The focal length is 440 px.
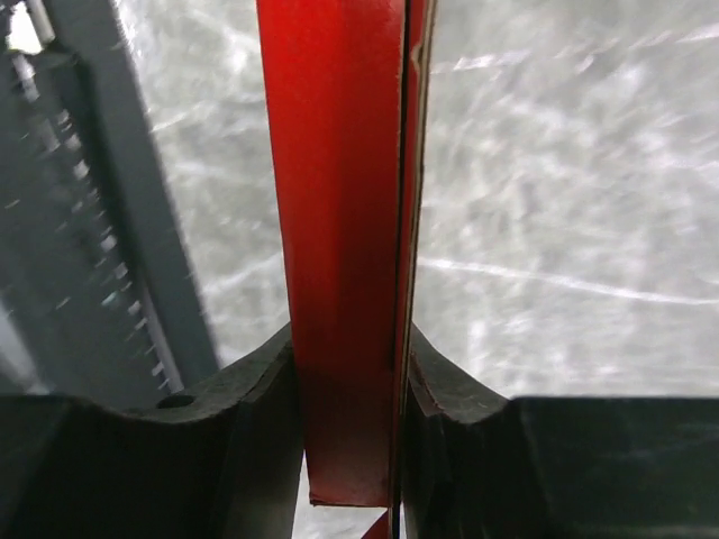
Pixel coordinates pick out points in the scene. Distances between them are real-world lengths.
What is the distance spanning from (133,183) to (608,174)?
0.981 ft

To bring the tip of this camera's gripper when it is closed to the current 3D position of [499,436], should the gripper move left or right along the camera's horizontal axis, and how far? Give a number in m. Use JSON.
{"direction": "right", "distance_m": 0.017}

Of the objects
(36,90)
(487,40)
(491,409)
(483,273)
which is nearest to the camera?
(491,409)

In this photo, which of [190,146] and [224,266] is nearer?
[190,146]

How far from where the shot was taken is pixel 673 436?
0.031 metres

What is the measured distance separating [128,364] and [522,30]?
30.0 centimetres

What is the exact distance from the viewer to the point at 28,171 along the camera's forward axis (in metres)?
0.210

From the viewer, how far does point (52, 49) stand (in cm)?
19.9

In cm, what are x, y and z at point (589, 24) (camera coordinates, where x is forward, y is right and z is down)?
(26.3, 13.3, -14.6)

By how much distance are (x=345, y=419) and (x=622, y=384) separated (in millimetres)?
362

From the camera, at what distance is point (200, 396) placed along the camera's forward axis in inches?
3.02

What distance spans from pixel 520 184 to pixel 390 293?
0.223m

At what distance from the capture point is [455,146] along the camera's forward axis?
0.266 meters

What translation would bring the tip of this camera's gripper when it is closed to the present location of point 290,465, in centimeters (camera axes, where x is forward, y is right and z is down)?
(-4.5, -1.3, 2.9)

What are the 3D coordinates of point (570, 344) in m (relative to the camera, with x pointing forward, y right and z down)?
(0.349, 0.161, 0.061)

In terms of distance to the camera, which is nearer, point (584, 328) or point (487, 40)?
point (487, 40)

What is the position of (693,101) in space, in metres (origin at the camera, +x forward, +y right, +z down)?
(0.303, 0.226, -0.114)

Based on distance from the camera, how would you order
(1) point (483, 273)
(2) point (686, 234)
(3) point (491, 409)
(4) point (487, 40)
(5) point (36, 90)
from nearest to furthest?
(3) point (491, 409) → (5) point (36, 90) → (4) point (487, 40) → (1) point (483, 273) → (2) point (686, 234)

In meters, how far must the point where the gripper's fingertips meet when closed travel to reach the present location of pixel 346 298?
0.055

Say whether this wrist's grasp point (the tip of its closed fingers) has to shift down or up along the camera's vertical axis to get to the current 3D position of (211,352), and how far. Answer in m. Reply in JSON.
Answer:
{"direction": "down", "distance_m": 0.034}

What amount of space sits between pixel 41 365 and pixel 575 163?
346 millimetres

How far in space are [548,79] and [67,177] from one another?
0.896ft

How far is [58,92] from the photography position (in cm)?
20.4

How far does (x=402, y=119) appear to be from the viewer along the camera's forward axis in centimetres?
8.0

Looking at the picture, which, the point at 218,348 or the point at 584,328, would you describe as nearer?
the point at 218,348

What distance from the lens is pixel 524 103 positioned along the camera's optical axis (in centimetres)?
26.9

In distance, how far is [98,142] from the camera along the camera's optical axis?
216mm
